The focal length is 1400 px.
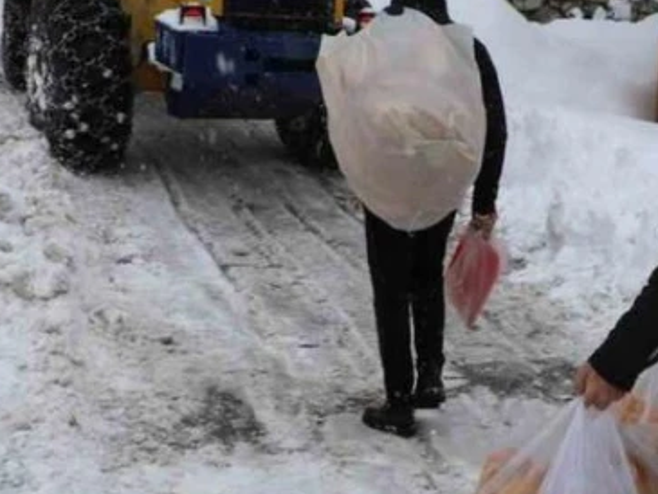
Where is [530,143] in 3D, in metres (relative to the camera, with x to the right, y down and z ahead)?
(1.36, -0.70, 9.30)

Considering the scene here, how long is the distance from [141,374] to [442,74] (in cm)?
175

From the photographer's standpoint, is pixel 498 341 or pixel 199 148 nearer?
pixel 498 341

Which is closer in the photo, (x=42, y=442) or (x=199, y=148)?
(x=42, y=442)

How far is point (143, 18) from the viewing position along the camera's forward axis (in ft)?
32.1

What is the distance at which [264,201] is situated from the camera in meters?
8.72

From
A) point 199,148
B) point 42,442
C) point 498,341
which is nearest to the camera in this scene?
point 42,442

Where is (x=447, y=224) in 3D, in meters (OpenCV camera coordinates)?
(0.44, -0.08, 5.12)

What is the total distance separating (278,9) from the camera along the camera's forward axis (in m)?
8.63

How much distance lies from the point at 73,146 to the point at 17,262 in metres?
1.98

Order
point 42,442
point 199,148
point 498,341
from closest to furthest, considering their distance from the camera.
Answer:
point 42,442
point 498,341
point 199,148

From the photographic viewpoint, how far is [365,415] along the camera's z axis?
5236mm

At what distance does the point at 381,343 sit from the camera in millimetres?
5145

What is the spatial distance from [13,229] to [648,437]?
15.7 ft

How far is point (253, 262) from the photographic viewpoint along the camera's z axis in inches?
291

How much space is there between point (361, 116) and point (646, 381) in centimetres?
166

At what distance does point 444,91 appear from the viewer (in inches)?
193

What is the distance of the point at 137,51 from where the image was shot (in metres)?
9.84

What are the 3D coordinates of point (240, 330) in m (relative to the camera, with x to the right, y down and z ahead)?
(-0.38, 0.37, 6.29)

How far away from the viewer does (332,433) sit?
5160mm

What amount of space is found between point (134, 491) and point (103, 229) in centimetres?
337

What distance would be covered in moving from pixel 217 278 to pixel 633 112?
5775mm
